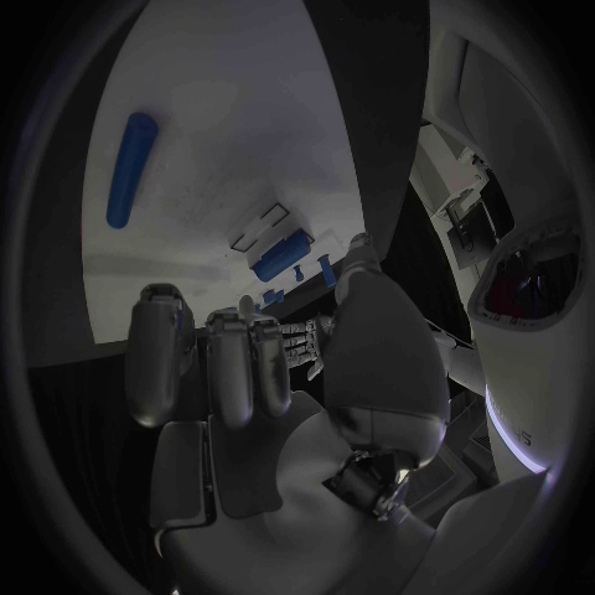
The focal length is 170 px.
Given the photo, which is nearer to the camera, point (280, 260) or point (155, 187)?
point (155, 187)

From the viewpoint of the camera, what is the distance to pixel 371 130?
0.321ft

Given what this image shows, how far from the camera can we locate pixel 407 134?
0.108m

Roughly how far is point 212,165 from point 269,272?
100 mm

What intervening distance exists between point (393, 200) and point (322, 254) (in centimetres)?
13.6

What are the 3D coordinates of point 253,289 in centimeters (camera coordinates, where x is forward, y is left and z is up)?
(28.3, 7.0, 1.0)

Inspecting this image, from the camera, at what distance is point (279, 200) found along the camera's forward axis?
5.15 inches

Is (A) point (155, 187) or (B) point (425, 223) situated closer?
(A) point (155, 187)

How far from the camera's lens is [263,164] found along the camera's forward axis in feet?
0.313

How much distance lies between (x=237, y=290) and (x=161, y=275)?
5.58 inches

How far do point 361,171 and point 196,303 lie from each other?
23.3 cm

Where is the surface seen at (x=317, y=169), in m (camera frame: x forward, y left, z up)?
(0.117, -0.019, 0.082)

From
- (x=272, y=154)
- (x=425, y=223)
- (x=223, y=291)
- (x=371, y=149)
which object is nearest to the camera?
(x=272, y=154)

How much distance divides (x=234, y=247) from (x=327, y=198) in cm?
9.9

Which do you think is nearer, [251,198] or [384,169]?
[251,198]

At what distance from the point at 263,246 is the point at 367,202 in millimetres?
144

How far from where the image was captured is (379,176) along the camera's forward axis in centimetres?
15.3

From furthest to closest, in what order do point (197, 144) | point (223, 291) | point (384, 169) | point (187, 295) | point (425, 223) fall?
point (425, 223) > point (223, 291) > point (187, 295) > point (384, 169) > point (197, 144)

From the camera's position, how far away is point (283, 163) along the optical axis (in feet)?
0.331

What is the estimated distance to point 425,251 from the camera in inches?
41.57

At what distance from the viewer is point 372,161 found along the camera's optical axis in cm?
13.0

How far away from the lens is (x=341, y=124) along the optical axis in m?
0.088

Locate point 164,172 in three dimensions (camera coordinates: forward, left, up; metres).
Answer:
(0.066, 0.072, 0.055)
